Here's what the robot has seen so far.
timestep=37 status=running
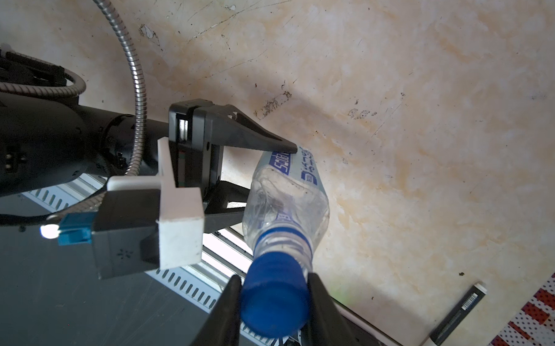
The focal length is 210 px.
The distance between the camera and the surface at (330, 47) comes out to 28.3 centimeters.
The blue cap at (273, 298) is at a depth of 7.4 centimeters.
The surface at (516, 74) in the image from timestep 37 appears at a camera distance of 29.1 centimeters.
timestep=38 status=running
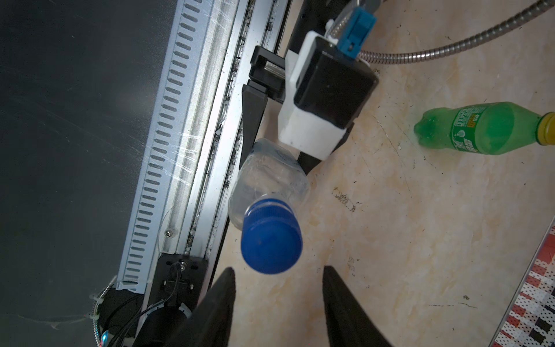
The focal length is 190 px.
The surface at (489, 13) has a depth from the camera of 32.6 centimeters.
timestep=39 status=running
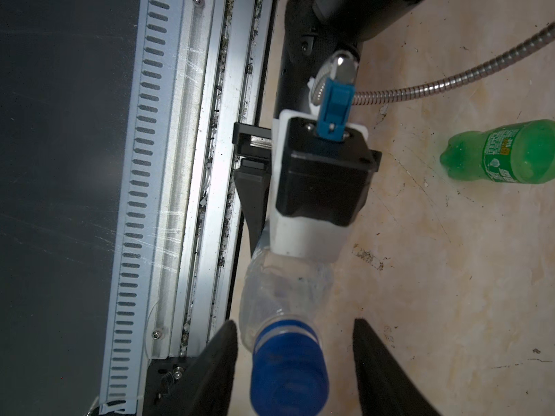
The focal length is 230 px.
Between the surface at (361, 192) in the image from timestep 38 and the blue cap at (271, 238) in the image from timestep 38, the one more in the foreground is the blue cap at (271, 238) in the image from timestep 38.
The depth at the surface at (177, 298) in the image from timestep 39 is 29.8 centimeters.
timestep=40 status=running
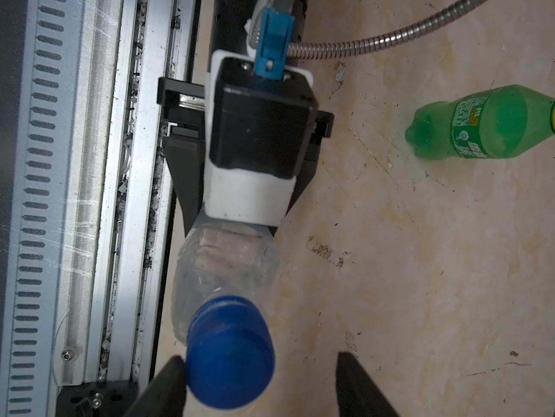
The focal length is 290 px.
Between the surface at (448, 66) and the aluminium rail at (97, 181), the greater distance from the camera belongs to the surface at (448, 66).
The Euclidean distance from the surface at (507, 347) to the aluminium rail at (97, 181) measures 63.3 centimeters.
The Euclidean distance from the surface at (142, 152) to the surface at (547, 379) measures 74.6 centimeters.
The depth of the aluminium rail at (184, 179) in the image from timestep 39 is 27.8 centimeters.
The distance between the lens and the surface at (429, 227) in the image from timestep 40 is 40.1 centimeters.
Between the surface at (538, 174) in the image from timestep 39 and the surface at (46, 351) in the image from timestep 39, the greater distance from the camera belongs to the surface at (46, 351) in the image from timestep 39.
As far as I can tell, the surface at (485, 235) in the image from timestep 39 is 34.5 centimeters from the camera.
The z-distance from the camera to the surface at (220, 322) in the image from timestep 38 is 7.5 centimeters.
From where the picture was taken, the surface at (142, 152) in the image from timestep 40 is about 26.9 centimeters away.
